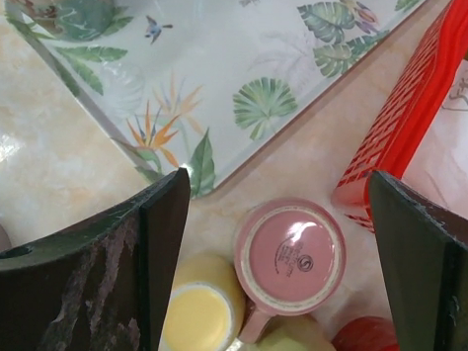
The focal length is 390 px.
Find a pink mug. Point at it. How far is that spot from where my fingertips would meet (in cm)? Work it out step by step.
Where the fingertips would meet: at (279, 179), depth ≈ 14.9 cm
Pink mug: at (290, 251), depth ≈ 29.2 cm
Forward = object depth - fingertip depth = 29.2 - 14.9 = 14.3 cm
Right of the fingertips ≈ 0.5 cm
Down from the fingertips ≈ 7.4 cm
Distance = √(forward² + right² + down²) = √(14.3² + 0.5² + 7.4²) = 16.1 cm
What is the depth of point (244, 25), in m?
0.44
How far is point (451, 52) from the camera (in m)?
0.20
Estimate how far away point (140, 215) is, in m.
0.10
